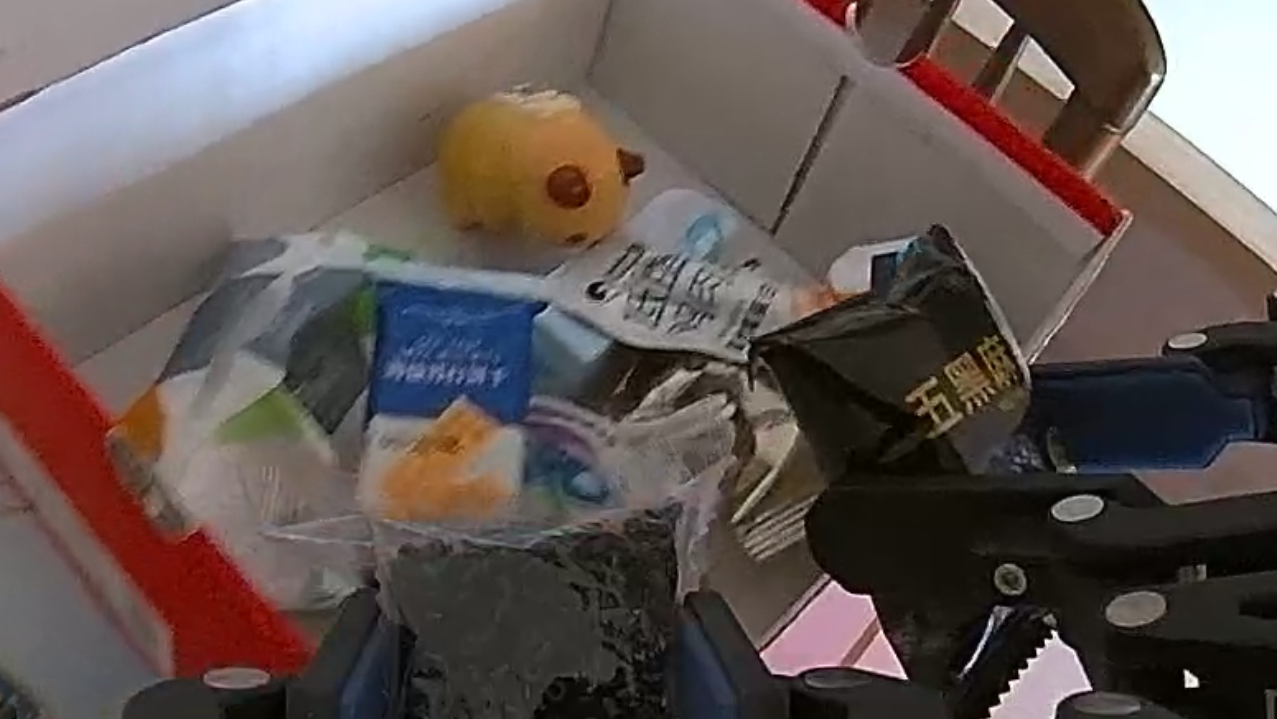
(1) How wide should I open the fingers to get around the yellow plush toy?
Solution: Best guess: 4.6 cm.
